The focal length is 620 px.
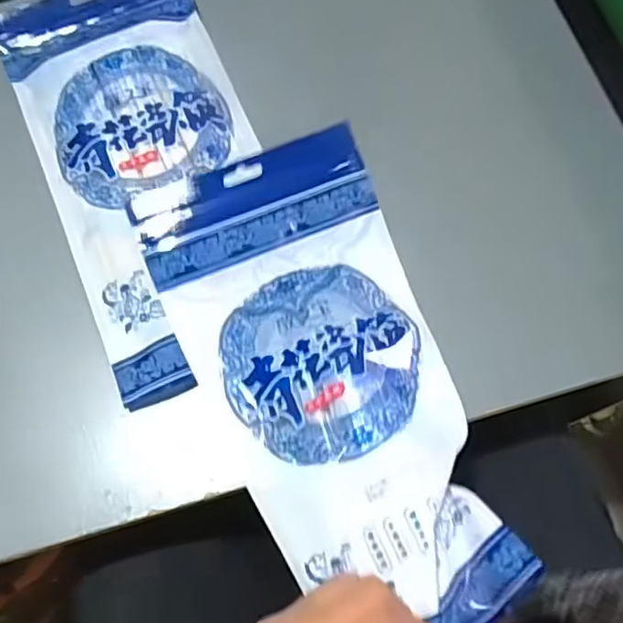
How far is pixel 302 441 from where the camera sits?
344mm

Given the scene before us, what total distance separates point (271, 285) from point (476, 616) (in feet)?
0.709

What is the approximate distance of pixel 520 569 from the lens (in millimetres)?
317

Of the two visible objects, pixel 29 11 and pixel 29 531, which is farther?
pixel 29 11

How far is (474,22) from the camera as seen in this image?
0.497m

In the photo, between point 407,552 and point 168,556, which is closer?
point 407,552

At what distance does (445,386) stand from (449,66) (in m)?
0.301

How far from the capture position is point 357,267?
0.394 meters

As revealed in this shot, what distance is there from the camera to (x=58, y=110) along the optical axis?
433 millimetres

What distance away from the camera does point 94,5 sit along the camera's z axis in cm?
46.7

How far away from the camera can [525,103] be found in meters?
0.481

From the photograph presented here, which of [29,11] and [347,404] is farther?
[29,11]

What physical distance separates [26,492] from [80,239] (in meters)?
0.165

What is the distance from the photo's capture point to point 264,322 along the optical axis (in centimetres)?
37.3

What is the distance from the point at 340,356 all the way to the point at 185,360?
0.096m

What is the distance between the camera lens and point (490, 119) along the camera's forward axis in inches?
20.01

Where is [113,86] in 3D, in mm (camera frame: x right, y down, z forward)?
(-138, -157, 434)

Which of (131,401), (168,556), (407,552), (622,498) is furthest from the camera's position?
(622,498)

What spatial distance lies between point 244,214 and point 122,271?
0.280ft

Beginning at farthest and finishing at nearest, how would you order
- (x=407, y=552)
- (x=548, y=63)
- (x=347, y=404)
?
(x=548, y=63)
(x=347, y=404)
(x=407, y=552)

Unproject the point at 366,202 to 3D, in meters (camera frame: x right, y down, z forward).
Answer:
(0.035, -0.070, 0.397)

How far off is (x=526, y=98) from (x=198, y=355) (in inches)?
12.56

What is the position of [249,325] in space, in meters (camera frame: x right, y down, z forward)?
(-0.038, 0.009, 0.375)
